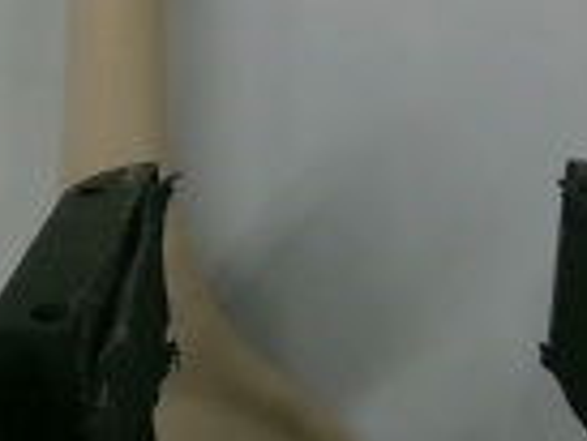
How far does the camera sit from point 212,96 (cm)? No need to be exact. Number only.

13

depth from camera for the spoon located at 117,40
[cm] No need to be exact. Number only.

13

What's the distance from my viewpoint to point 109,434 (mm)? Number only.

76

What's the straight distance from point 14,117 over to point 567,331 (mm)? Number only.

80

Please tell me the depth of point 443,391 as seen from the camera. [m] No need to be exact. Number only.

0.12

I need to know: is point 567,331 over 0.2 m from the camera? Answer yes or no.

No

